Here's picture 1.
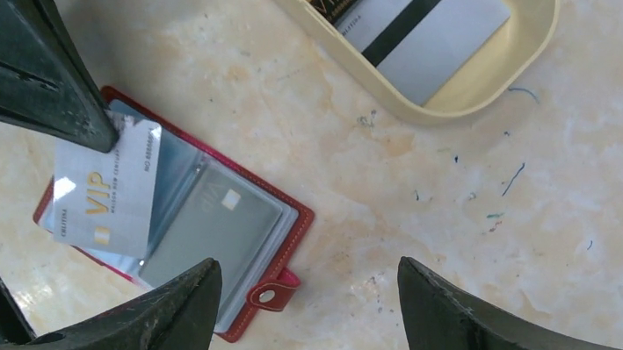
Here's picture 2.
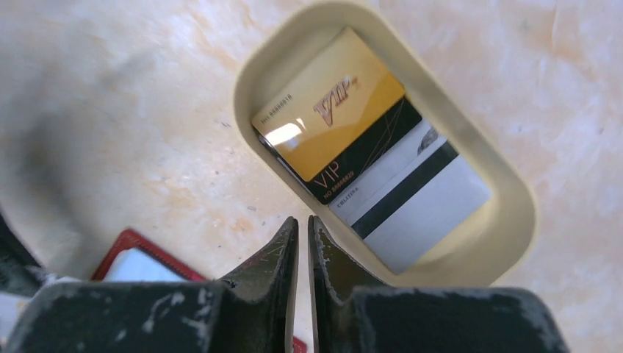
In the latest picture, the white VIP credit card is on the right.
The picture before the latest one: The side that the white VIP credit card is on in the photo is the left.
